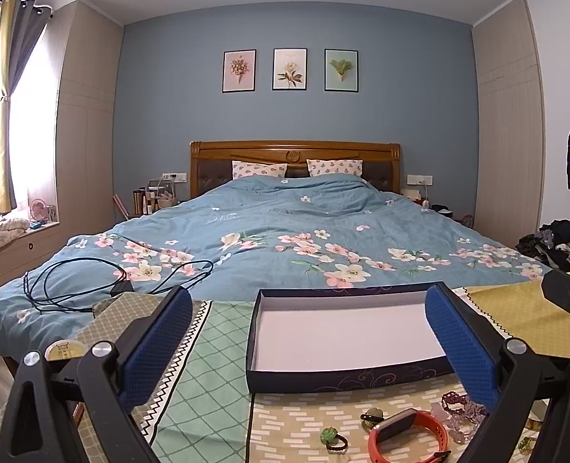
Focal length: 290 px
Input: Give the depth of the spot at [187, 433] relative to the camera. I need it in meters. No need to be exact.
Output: 0.20 meters
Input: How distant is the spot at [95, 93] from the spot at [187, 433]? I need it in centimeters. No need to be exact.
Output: 292 centimeters
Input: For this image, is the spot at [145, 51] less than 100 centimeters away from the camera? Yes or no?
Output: No
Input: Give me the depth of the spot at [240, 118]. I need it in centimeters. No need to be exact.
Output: 238 centimeters
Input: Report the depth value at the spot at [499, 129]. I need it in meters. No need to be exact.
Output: 1.90 meters
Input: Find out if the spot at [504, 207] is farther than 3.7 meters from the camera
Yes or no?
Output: No
